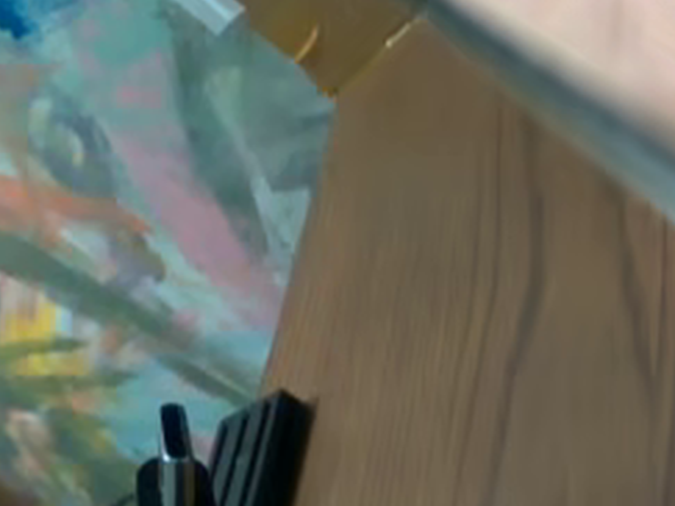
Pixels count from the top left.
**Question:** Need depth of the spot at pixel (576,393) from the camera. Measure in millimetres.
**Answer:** The spot at pixel (576,393) is at a depth of 362 mm.

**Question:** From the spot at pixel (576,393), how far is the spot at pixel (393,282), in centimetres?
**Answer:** The Euclidean distance from the spot at pixel (576,393) to the spot at pixel (393,282) measures 17.3 cm.

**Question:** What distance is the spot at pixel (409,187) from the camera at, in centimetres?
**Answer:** The spot at pixel (409,187) is at a depth of 57.3 cm.

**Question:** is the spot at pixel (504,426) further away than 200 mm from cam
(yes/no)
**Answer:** Yes.

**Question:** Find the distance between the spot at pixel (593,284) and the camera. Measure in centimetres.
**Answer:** The camera is separated from the spot at pixel (593,284) by 39.2 cm.

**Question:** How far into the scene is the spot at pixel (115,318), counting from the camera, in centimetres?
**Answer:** The distance from the camera to the spot at pixel (115,318) is 109.4 cm.

